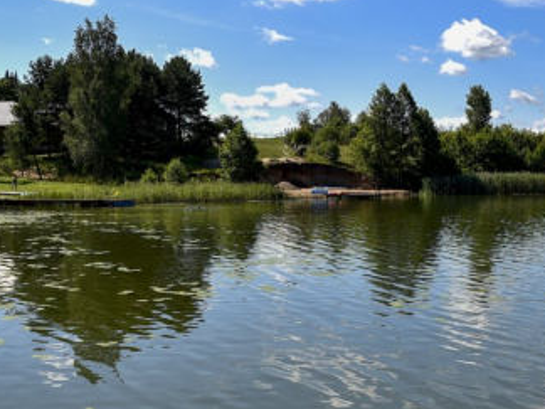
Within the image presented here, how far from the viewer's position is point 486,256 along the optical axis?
23.3 m

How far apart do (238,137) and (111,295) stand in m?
51.3

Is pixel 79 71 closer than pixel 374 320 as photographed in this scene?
No

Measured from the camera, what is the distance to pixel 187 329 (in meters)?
12.5

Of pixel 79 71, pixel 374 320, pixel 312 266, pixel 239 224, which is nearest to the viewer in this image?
pixel 374 320

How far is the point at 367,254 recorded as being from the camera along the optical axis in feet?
77.3

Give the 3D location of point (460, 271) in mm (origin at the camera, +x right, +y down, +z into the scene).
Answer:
(5135, 1796, 19886)

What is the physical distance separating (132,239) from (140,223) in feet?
27.3

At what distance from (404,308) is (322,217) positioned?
27.4m

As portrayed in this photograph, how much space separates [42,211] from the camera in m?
42.4

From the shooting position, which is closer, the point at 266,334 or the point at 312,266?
the point at 266,334

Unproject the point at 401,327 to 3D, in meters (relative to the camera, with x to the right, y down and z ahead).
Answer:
(2.27, 2.15, 12.92)

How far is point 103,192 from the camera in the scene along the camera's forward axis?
53.6m

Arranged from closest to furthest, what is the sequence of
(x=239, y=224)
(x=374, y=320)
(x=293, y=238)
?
(x=374, y=320) < (x=293, y=238) < (x=239, y=224)

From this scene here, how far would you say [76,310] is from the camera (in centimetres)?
1385

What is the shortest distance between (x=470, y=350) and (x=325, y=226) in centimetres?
2424

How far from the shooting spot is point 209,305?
48.3 feet

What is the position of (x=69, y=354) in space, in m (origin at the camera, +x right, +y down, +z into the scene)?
(-3.08, 2.24, 10.68)

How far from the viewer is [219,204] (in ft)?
182

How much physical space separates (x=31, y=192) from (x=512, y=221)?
111 ft

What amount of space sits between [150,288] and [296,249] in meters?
9.25

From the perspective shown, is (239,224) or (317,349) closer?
(317,349)

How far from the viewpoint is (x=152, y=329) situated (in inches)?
490
